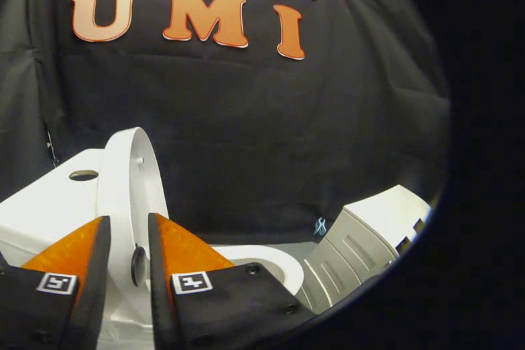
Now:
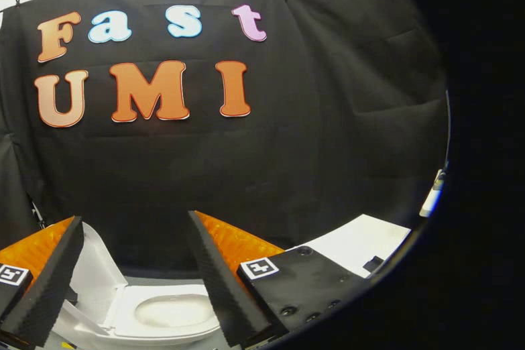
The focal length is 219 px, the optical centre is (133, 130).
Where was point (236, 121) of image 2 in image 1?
[291, 63]
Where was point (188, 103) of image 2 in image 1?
[247, 33]
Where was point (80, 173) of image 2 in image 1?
[113, 97]
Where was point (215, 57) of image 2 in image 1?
[273, 0]
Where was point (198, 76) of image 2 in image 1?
[257, 12]
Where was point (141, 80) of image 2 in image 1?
[199, 2]
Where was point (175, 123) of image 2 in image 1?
[232, 50]
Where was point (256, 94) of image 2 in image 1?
[309, 44]
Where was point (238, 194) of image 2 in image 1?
[284, 141]
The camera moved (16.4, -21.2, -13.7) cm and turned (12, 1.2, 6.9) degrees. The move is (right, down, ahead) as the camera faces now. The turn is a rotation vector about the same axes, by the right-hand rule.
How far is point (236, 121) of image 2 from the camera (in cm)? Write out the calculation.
In image 1: (291, 63)
Lens distortion: too large to triangulate
Estimated depth: about 98.0 cm
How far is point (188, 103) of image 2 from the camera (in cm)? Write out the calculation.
In image 1: (247, 33)
Lens distortion: too large to triangulate
Estimated depth: about 100.8 cm
